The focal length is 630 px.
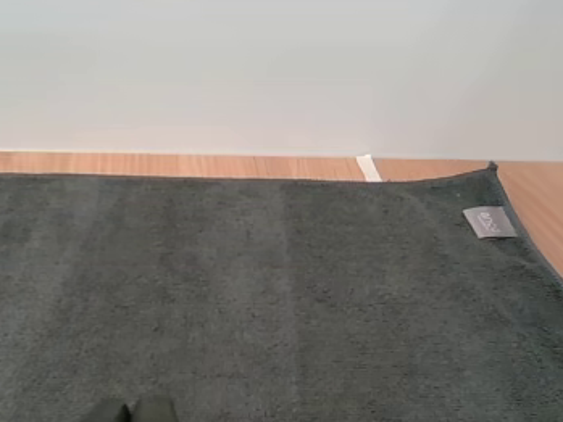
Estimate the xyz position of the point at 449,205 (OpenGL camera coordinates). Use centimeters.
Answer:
(11.4, 0.3, -44.8)

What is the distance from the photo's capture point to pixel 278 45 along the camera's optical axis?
1.462ft

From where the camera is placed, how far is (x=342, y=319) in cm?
33.4

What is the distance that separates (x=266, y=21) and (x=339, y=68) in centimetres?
6.3

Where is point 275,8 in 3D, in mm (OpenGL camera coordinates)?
(-6, 135, -431)

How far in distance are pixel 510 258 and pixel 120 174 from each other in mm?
263

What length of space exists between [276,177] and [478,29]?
17.2 cm

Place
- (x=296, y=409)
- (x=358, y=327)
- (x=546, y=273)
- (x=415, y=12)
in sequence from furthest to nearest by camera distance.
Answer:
(x=415, y=12) > (x=546, y=273) > (x=358, y=327) > (x=296, y=409)

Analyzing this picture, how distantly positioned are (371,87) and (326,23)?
0.060m

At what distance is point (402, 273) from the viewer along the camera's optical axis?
375 millimetres

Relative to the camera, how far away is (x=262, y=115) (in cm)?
47.3

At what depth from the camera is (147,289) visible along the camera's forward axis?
337 millimetres

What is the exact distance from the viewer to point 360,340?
12.64 inches

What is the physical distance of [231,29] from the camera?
434mm

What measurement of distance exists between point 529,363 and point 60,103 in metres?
0.346

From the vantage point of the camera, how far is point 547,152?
52.3cm

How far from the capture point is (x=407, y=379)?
0.302 m

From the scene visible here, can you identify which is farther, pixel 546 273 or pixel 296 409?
pixel 546 273

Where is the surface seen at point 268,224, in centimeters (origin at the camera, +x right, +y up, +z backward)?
(-0.9, -0.9, -40.4)

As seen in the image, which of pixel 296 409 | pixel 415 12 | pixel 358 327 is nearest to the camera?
pixel 296 409

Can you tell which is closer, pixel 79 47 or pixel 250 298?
pixel 250 298

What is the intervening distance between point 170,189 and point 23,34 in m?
0.144

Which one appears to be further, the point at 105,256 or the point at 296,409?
the point at 105,256
